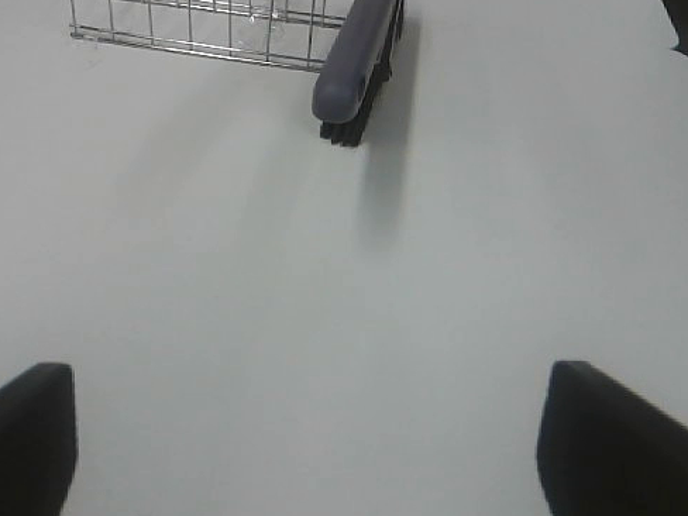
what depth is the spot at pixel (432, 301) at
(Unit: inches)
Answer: 18.5 in
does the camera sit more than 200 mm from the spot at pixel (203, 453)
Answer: yep
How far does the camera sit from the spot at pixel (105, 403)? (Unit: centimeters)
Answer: 39.6 cm
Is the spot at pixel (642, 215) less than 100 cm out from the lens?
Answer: yep
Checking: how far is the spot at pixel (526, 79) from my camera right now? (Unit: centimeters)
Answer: 65.4 cm
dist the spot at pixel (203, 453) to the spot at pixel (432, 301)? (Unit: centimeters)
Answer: 17.7 cm
